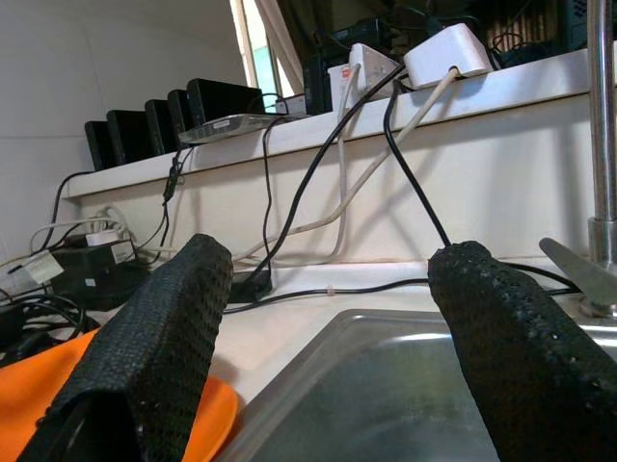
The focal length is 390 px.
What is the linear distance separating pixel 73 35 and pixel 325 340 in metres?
0.91

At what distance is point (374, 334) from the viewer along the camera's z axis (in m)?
0.40

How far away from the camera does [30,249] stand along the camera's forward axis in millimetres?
767

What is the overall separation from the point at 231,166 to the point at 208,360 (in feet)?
1.83

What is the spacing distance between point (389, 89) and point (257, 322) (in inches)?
13.10

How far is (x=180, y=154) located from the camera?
619mm

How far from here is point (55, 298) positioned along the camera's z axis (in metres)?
0.58

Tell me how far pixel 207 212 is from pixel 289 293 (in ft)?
0.71

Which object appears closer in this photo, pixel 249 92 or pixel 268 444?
pixel 268 444

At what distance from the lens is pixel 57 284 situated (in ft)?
2.21

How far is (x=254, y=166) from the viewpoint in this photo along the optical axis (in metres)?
0.59

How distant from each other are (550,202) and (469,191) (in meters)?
0.08

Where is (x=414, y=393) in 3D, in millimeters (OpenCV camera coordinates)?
(106, 171, 387)

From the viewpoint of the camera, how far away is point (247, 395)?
339mm

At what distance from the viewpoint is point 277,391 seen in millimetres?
336

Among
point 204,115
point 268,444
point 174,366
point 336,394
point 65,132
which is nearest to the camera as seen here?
point 174,366

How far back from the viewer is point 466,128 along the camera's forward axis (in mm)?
431

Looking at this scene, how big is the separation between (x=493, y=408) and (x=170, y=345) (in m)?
0.06

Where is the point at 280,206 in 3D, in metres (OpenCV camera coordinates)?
(-0.044, -0.028, 0.577)

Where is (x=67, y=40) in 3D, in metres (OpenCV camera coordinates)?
(-0.541, -0.413, 0.857)

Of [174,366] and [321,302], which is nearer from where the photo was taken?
[174,366]

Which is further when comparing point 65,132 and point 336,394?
point 65,132

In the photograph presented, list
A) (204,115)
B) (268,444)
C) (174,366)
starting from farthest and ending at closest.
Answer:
(204,115) → (268,444) → (174,366)
